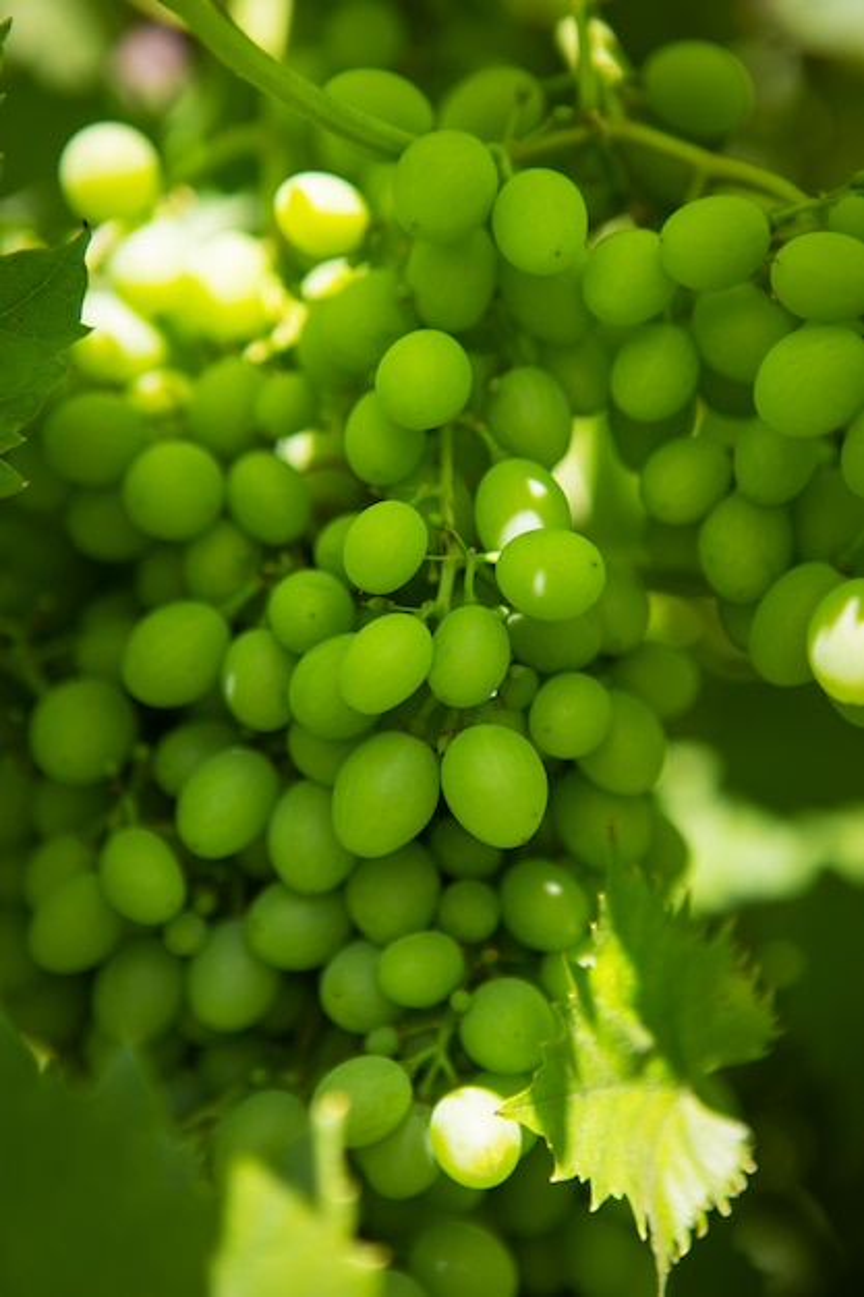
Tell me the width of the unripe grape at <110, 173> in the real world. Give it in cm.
1.6 centimeters
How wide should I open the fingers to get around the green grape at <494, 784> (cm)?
1.4 centimeters
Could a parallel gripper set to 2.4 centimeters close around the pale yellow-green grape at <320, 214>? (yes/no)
yes
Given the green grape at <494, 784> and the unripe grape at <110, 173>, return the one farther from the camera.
the unripe grape
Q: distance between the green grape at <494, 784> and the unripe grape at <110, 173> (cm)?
12.8 centimeters
